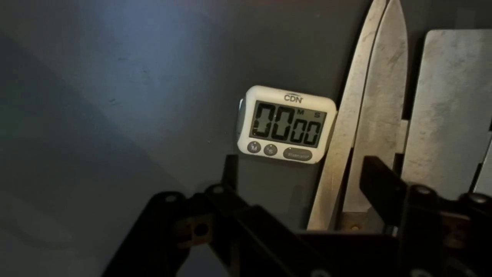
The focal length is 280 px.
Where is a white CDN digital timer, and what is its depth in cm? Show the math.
Location: (286, 94)
Opposite edges: (238, 117), (331, 134)
Apparent size = √((331 − 238)² + (134 − 117)²) = 95 px
Actual size ≈ 8.4 cm
Depth = focal length × actual size / apparent size = 280 × 8.4 / 95 = 24.8 cm
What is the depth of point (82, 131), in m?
0.268
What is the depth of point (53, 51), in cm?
24.5
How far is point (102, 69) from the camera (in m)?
0.251
